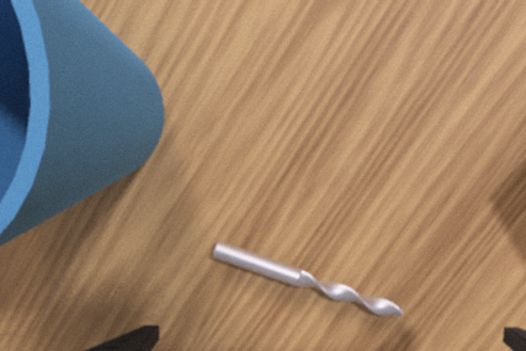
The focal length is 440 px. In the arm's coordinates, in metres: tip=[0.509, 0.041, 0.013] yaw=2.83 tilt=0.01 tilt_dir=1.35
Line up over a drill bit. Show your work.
Drill bit: pixel (301, 278)
Where the gripper would land: (323, 289)
Gap right in the picture: about -0.009 m
Gap up in the picture: about 0.004 m
Picture right, in the arm's axes = (cos(yaw), sin(yaw)) = (cos(2.83), sin(2.83)) = (-0.952, 0.307)
Picture up, in the arm's axes = (-sin(yaw), cos(yaw)) = (-0.307, -0.952)
Move = gap right * picture right + gap up * picture up = -0.009 * (-0.952, 0.307) + 0.004 * (-0.307, -0.952) = (0.007, -0.007) m
Target = tip + move = (0.509, 0.041) + (0.007, -0.007) = (0.516, 0.034) m
Distance to move = sqrt(0.007^2 + (-0.007)^2) = 0.010 m
Already lined up (within 0.02 m)? 0.010 < 0.02, so yes
